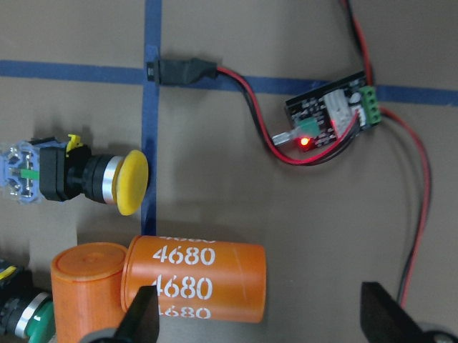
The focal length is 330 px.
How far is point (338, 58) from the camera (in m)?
0.20
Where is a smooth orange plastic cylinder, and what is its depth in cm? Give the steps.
Pixel: (204, 279)
Edge pixels: (123, 272), (265, 285)
Size in pixels = √((265 − 123)² + (285 − 272)²) = 143 px
Physical size ≈ 8.2 cm
Depth = focal length × physical size ÷ size in pixels = 330 × 8.2 ÷ 143 = 18.9 cm
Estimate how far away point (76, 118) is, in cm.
21.0
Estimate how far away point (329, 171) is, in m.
0.22
